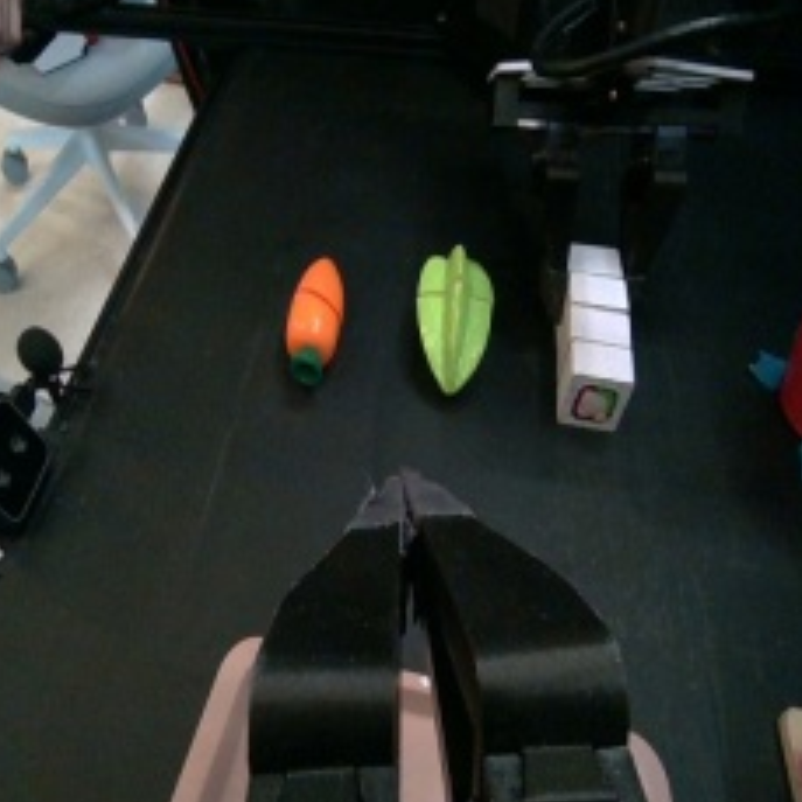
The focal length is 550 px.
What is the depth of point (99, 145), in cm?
132.2
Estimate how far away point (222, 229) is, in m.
0.430
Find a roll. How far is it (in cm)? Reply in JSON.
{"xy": [597, 337], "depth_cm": 32.0}
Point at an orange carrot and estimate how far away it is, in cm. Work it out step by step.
Location: (316, 309)
Edges: (289, 316), (341, 324)
Apparent size = sqrt((341 - 289)**2 + (324 - 316)**2) = 53 px
Real size ~ 3.3 cm
Distance from the camera = focal length * real size / apparent size = 550 * 3.3 / 53 = 34.2 cm
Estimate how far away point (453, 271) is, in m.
0.343
